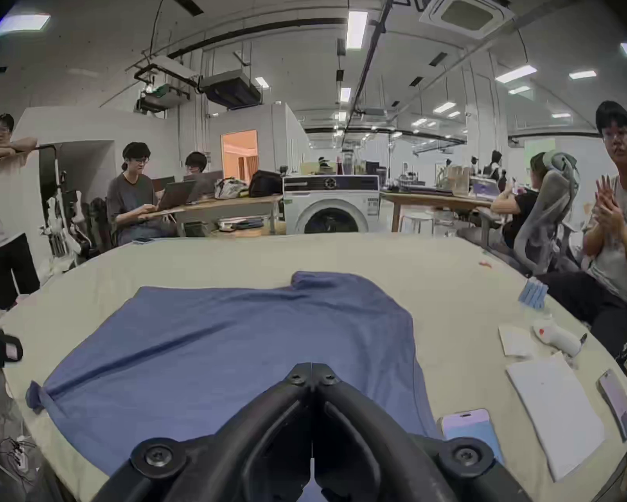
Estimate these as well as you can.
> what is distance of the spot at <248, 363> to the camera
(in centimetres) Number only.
29.1
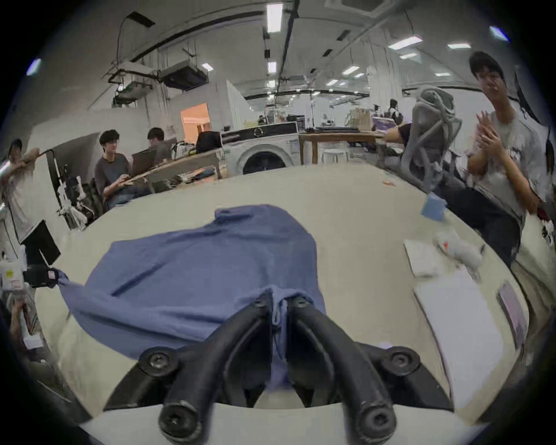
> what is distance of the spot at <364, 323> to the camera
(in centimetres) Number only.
17.3
